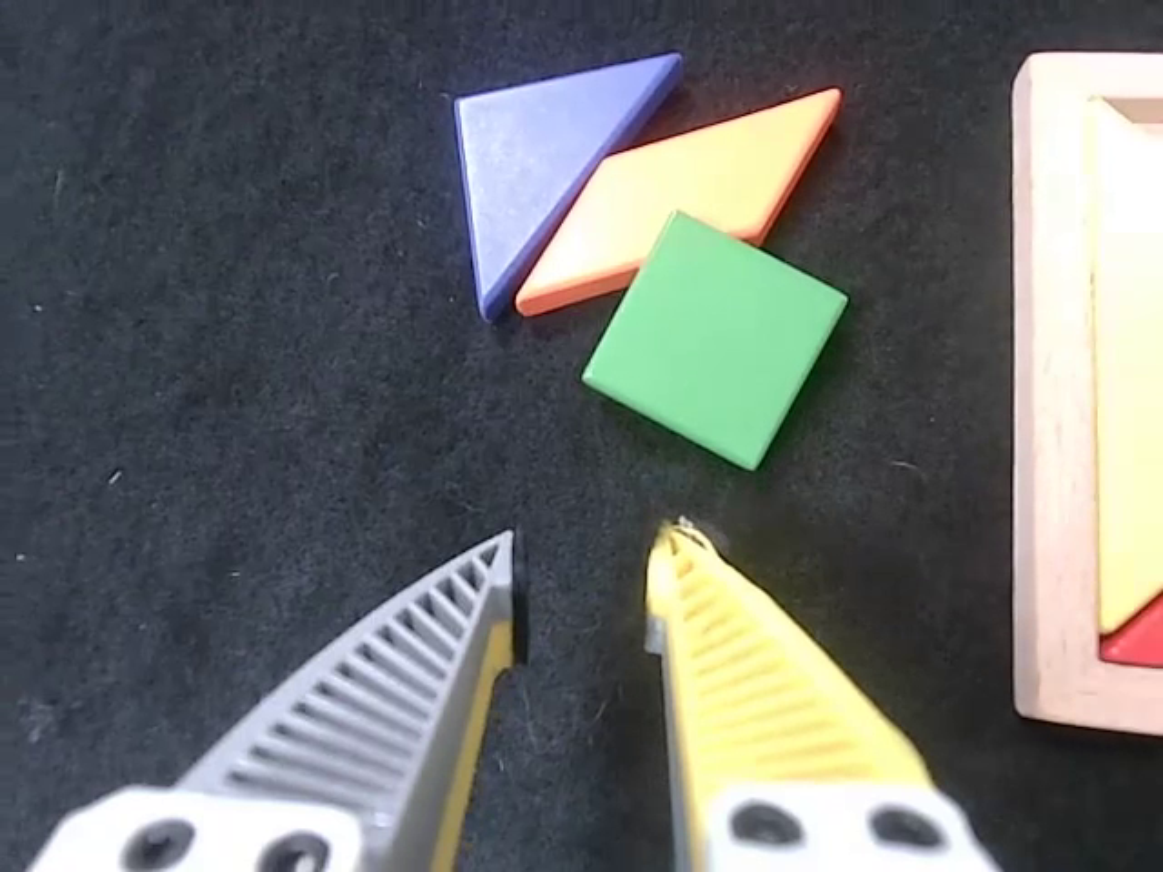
[request] Starting at the green square at (716, 335) in the picture, which direction, right or left, leads horizontally to the purple triangle at (535, 137)?
[reply] left
[request] Looking from the camera, should the label 'the purple triangle at (535, 137) is on the right of the green square at (716, 335)' be rejected?
[reply] yes
[request] If detections are sorted by top-left-origin y in descending order, which comes first, the orange parallelogram at (729, 173) or the green square at (716, 335)?
[reply] the green square
